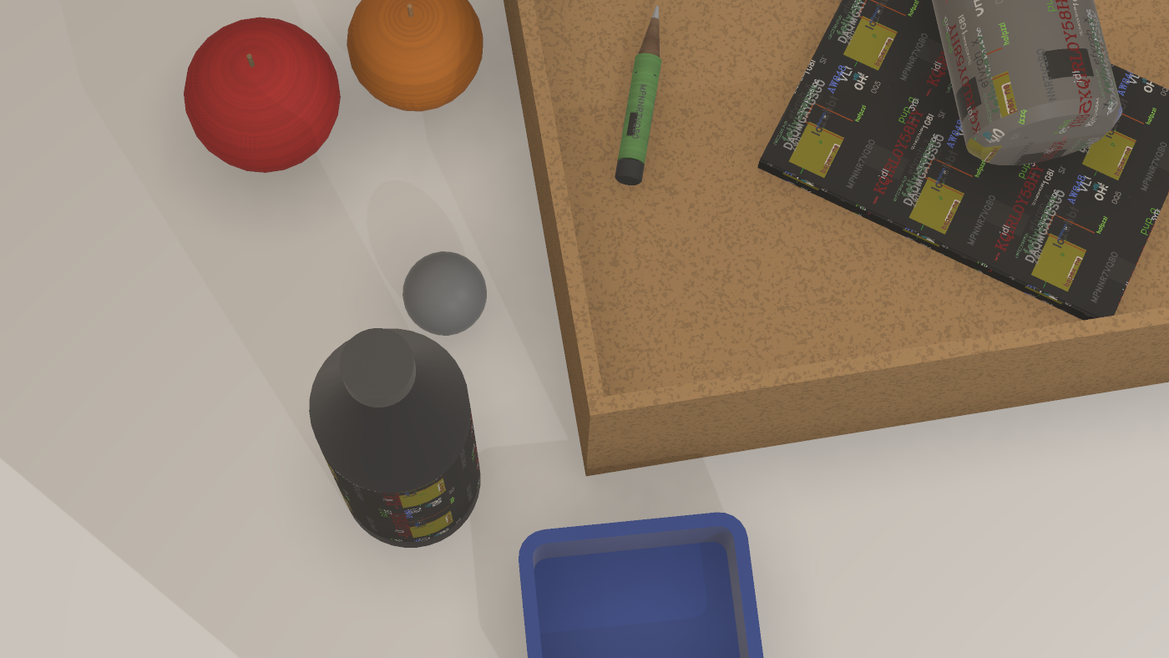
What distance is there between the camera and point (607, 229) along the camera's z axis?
3.392 feet

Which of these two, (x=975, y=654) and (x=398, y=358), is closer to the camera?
(x=398, y=358)

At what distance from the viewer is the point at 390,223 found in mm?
1036

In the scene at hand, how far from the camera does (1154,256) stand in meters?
1.034

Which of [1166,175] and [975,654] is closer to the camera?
[975,654]

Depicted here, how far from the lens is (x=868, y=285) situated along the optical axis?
1.027 meters

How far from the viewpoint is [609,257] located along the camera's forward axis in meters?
1.029

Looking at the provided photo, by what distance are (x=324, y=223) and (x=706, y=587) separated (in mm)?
276

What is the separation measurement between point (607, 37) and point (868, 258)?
18.6 cm

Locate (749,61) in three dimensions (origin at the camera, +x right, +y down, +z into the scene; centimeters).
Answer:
(8.9, -14.5, 106.4)

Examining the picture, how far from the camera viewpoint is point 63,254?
102.8cm

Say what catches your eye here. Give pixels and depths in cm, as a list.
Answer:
- ball (444,293): 98.1 cm
- bottle (397,435): 82.6 cm

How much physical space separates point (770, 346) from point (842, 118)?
13.0 cm

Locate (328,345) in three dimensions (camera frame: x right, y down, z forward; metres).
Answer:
(-0.132, 0.008, 1.016)

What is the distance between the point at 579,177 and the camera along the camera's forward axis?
104.2 centimetres

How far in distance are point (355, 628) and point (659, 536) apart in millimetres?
157

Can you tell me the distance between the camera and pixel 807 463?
100.1 centimetres

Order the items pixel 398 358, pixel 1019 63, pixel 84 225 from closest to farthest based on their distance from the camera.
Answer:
pixel 398 358 → pixel 1019 63 → pixel 84 225
